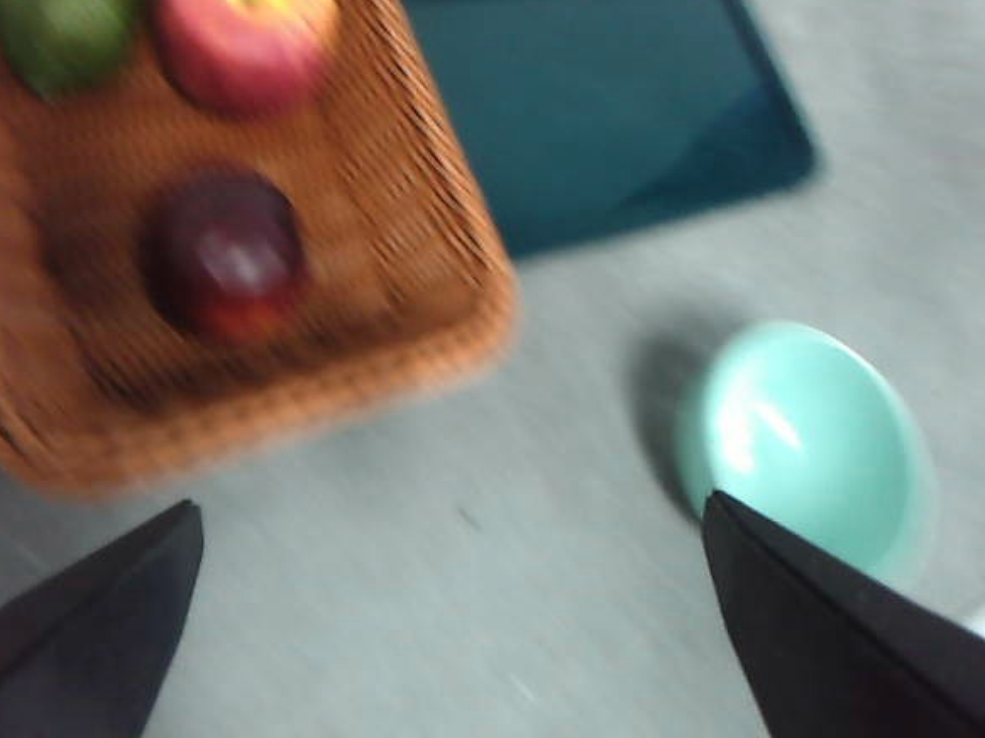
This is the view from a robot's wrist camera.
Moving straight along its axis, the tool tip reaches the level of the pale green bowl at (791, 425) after 274mm.
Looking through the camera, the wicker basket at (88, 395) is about 292mm away.
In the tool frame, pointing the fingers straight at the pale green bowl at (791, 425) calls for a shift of 183mm right and 126mm down.
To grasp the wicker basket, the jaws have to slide left.
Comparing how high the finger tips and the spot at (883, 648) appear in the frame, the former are higher.
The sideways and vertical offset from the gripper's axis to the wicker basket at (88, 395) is 140mm left and 54mm down.
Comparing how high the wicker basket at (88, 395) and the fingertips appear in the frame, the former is higher.
